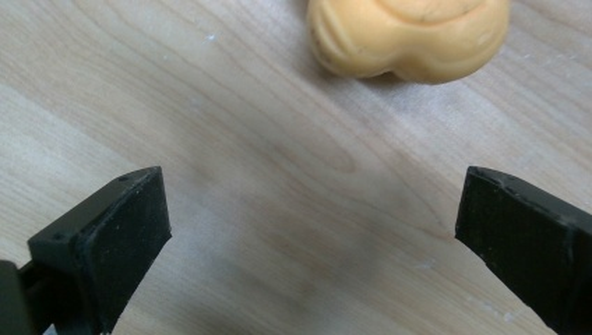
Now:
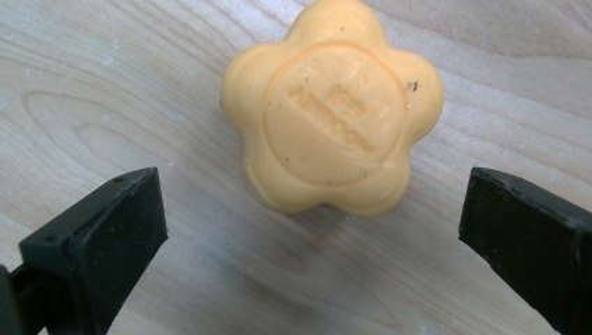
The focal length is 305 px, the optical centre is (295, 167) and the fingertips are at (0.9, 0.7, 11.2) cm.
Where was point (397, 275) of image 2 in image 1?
[453, 180]
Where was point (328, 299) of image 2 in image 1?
[377, 205]
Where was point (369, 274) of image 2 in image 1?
[423, 178]
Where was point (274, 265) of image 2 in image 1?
[321, 163]
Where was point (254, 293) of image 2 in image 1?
[296, 195]
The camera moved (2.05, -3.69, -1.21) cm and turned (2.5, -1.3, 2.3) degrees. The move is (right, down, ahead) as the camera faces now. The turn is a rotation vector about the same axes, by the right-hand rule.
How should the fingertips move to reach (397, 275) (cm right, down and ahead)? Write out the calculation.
Same point in image 1: (453, 180)
Lens distortion: small
With the camera's turn undone = (453, 180) rotated by (-2.5, 1.3, -2.3) degrees = (463, 187)
Disparity in y = 187 − 275 = -88 px
Pixels from centre = 187 − 167 = 20 px
Depth = (focal length × move down − pixels from centre × move ahead) / disparity = (305 × (-3.69) − 20 × (-1.21)) / (-88) = (-1125.45 − (-24.2)) / (-88) = -1101.25 / (-88) = 12.5 cm
Right of the camera = (x − centre x) × depth / focal length = (397 − 295) × 12.5 / 305 = 4.2 cm
Down from the camera = (y − centre y) × depth / focal length = (275 − 167) × 12.5 / 305 = 4.4 cm
Offset = (right, down, depth) − fingertips = (4.2, 4.4, 12.5) − (0.9, 0.7, 11.2) = (3.3, 3.7, 1.3) cm
Would closing now pinch that exact spot? no
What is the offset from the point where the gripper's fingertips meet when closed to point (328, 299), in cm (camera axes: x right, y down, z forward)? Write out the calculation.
Same point in image 1: (377, 205)
Lens distortion: small
With the camera's turn undone = (377, 205) rotated by (-2.5, 1.3, -2.3) degrees = (387, 215)
Disparity in y = 215 − 299 = -84 px
Pixels from centre = 215 − 167 = 48 px
Depth = (focal length × move down − pixels from centre × move ahead) / disparity = (305 × (-3.69) − 48 × (-1.21)) / (-84) = (-1125.45 − (-58.08)) / (-84) = -1067.37 / (-84) = 12.7 cm
Right of the camera = (x − centre x) × depth / focal length = (328 − 295) × 12.7 / 305 = 1.4 cm
Down from the camera = (y − centre y) × depth / focal length = (299 − 167) × 12.7 / 305 = 5.5 cm
Offset = (right, down, depth) − fingertips = (1.4, 5.5, 12.7) − (0.9, 0.7, 11.2) = (0.5, 4.8, 1.5) cm
Would closing now pinch that exact spot? no
